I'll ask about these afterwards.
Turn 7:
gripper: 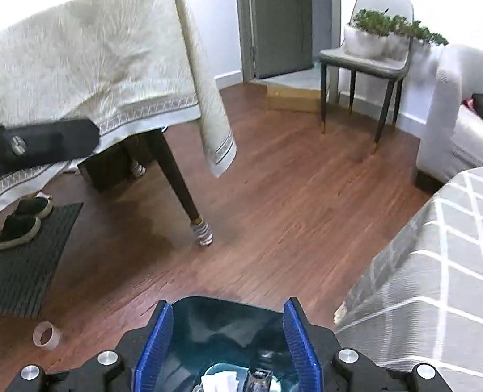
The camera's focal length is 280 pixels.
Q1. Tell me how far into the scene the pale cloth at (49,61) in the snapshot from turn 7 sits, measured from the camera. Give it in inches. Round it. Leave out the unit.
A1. 12

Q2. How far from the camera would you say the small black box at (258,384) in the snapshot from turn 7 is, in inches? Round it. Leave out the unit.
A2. 19

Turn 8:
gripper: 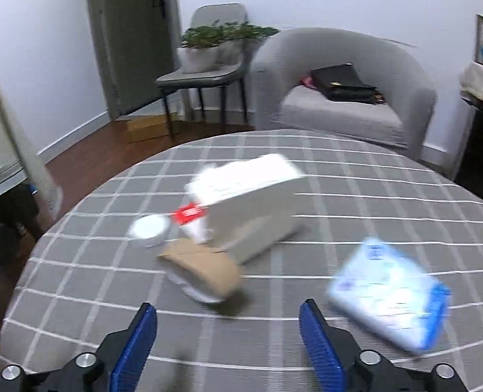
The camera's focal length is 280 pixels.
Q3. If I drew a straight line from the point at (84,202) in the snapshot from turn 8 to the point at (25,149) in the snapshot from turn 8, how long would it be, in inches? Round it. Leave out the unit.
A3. 18

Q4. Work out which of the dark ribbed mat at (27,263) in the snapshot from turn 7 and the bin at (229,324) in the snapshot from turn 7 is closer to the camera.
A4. bin

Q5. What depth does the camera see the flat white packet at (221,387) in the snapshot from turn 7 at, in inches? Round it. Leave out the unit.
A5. 18

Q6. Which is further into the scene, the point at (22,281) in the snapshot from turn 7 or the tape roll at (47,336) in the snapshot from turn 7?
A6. point at (22,281) in the snapshot from turn 7

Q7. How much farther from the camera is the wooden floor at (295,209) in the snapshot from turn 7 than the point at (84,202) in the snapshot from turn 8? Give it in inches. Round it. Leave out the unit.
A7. 27

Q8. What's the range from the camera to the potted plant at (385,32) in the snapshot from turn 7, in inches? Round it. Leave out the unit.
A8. 37

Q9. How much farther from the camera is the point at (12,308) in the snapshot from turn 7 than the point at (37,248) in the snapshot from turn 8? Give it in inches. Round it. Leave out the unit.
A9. 17

